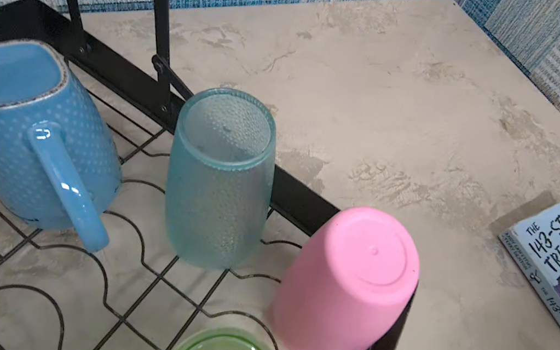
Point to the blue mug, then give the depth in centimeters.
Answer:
(35, 133), 21.7 centimeters

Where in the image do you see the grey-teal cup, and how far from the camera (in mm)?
[219,181], 212 mm

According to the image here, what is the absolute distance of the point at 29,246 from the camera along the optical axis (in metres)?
0.28

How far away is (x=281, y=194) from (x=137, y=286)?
0.422ft

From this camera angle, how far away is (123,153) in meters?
0.34

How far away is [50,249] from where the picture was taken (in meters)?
0.28

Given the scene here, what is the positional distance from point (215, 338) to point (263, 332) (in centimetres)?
11.4

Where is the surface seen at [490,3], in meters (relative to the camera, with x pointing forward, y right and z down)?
(0.679, 0.402, -0.306)

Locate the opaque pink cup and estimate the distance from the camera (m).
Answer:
(347, 288), 0.193 m

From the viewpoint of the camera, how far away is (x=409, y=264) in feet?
0.66

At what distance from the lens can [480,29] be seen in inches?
25.71

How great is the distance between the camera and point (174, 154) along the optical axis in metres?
0.23

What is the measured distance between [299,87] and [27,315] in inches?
13.15

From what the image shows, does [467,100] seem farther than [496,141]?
Yes

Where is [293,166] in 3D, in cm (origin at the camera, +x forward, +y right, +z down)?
(38.4, 1.5, -0.8)

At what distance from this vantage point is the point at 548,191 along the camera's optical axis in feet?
1.48

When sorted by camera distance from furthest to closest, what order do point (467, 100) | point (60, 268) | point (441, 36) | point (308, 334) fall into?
point (441, 36), point (467, 100), point (60, 268), point (308, 334)

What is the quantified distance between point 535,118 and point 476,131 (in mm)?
137

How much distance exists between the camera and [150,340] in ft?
0.86

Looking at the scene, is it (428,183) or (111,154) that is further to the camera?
(428,183)
